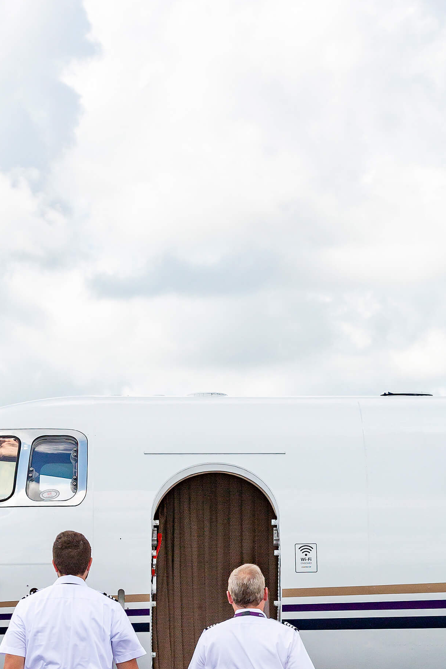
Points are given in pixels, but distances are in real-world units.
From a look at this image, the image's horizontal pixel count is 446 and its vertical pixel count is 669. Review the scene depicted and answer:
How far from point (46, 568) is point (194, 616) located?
1.57 meters

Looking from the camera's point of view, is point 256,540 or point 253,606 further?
point 256,540

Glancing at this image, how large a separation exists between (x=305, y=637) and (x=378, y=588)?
633 mm

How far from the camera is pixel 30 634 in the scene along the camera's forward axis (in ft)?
27.0

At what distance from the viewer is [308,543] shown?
9.74 m

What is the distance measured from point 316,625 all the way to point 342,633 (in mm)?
198

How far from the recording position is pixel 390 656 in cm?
972

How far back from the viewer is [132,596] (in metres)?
9.61

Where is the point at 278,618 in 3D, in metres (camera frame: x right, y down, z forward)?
(0.40, 2.06, 9.76)

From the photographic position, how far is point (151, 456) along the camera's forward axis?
9.93 metres

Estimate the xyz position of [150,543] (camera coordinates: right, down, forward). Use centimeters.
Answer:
(-52, 150, 969)

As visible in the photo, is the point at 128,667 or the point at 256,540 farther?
the point at 256,540

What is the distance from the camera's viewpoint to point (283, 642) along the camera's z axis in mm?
8341

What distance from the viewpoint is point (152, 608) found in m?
9.65

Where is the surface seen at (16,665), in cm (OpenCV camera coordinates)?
(-125, 200, 810)

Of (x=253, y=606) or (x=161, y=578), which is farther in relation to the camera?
(x=161, y=578)

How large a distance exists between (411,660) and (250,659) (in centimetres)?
195

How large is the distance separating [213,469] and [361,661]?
1750mm

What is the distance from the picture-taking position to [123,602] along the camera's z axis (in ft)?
31.5

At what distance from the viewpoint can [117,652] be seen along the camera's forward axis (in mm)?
8289

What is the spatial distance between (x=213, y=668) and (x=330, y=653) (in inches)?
64.3
